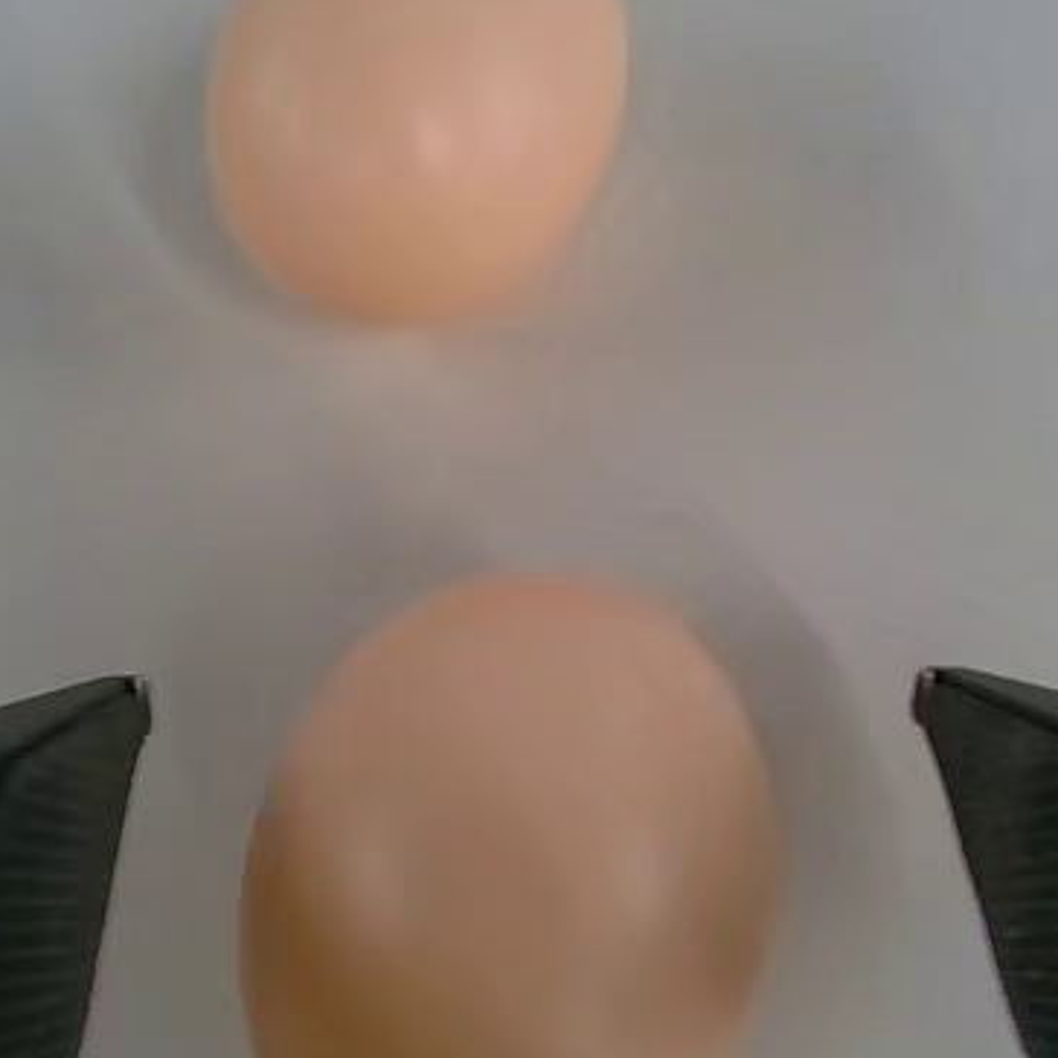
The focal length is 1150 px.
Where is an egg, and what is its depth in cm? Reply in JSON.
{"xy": [513, 867], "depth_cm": 7.8}
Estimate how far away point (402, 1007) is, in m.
0.077
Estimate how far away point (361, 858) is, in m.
0.078
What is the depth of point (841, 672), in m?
0.110
